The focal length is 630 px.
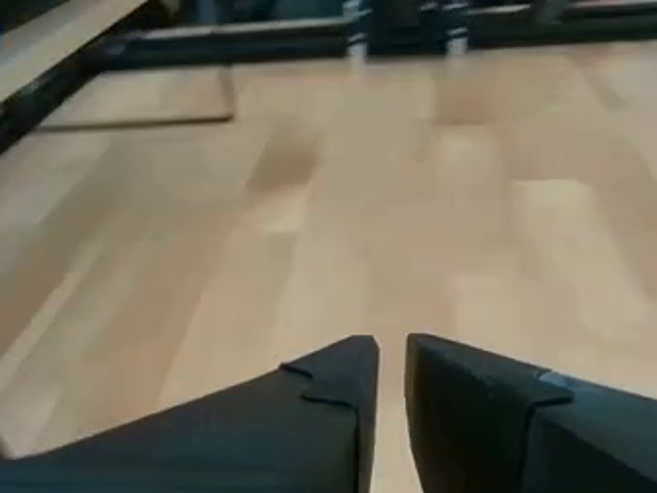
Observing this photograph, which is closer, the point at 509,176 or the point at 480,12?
the point at 509,176

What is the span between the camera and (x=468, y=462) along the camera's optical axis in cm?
7.6

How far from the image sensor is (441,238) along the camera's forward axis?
397mm

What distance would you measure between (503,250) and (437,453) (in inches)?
12.19

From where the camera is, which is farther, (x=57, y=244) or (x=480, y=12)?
(x=480, y=12)

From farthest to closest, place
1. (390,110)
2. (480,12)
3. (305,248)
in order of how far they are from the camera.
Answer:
1. (480,12)
2. (390,110)
3. (305,248)

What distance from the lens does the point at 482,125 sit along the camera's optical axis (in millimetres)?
539

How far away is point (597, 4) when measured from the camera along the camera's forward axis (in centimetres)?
73.5

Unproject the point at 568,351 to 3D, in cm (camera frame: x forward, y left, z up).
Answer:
(30.3, -11.6, -5.1)

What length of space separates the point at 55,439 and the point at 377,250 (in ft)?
0.678

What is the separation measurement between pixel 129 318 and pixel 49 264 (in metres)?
0.097

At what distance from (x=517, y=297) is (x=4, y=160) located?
475 millimetres

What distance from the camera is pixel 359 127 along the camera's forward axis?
56.0 centimetres

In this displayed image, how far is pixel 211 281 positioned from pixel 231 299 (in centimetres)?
2.4

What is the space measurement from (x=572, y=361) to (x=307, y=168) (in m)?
0.268

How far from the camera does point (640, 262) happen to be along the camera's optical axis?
14.11 inches

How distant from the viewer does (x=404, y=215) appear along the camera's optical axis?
42.4cm

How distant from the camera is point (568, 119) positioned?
0.534m

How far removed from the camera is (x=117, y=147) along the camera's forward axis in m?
0.578

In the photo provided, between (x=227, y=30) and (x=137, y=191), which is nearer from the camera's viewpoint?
(x=137, y=191)

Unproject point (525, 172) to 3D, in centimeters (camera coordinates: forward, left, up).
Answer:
(46.0, -14.4, 5.4)

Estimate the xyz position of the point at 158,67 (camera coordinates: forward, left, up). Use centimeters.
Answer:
(77.5, 20.7, 21.9)

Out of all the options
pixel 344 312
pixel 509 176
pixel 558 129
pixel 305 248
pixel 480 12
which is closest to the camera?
pixel 344 312
